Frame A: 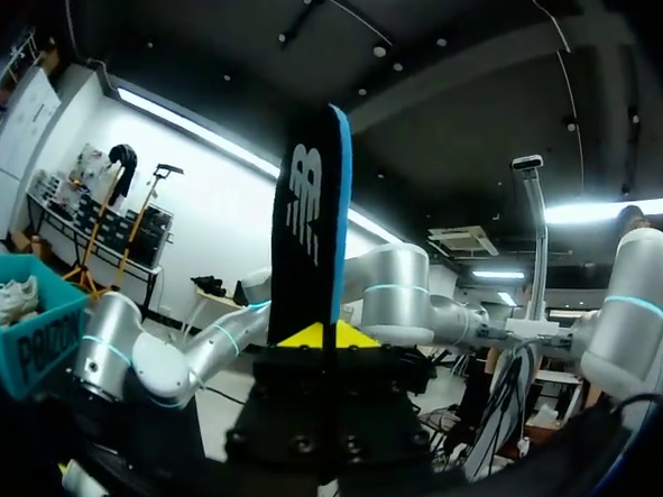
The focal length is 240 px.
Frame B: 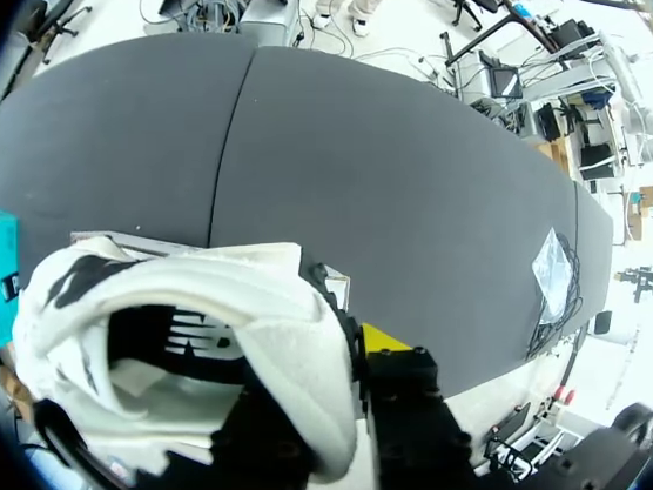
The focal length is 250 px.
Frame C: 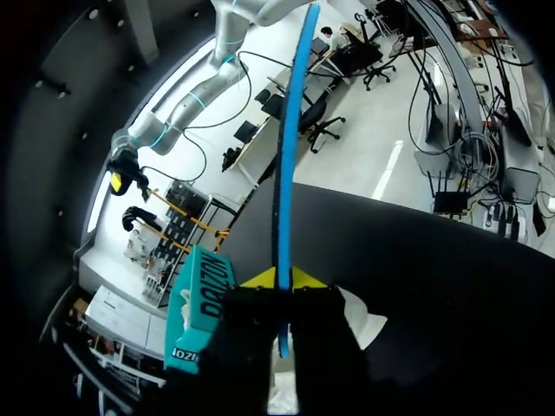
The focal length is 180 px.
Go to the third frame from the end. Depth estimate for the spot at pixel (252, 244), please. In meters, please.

3.03 m

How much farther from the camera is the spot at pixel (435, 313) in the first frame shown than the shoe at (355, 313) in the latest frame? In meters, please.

0.25 m

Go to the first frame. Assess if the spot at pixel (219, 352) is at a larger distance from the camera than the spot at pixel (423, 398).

no

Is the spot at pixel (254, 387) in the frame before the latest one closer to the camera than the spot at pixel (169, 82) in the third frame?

yes

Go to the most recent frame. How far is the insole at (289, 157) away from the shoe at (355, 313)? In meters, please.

0.19 m

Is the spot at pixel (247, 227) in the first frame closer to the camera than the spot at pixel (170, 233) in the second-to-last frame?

no

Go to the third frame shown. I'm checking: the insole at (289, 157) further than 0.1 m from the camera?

no

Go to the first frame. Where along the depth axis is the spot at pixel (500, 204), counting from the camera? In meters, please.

2.88 m

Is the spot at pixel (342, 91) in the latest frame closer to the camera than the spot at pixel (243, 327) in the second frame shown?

no

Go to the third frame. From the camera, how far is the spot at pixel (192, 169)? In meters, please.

2.72 m

